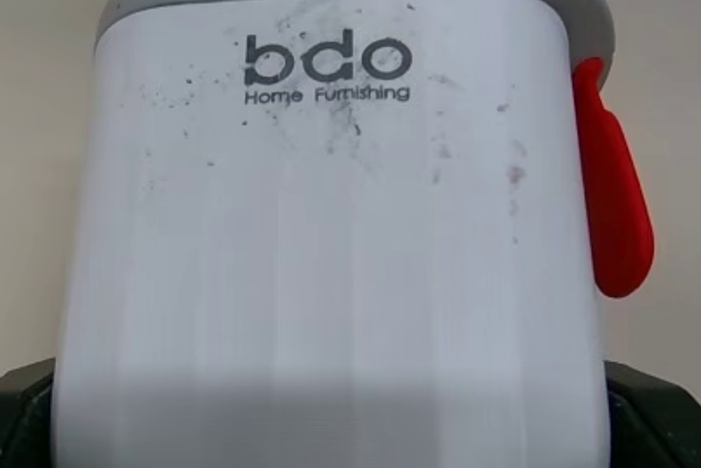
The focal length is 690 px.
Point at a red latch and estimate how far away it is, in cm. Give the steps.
Position in the image: (613, 195)
Edges: (599, 59), (629, 294)
Size in pixels = √((629 − 599)² + (294 − 59)²) = 237 px
True size ≈ 3.2 cm
Depth = focal length × true size / size in pixels = 690 × 3.2 / 237 = 9.3 cm
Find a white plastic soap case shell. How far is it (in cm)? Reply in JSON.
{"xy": [338, 300], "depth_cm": 7.0}
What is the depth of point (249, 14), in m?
0.083
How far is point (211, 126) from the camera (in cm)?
8.0
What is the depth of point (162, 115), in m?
0.081
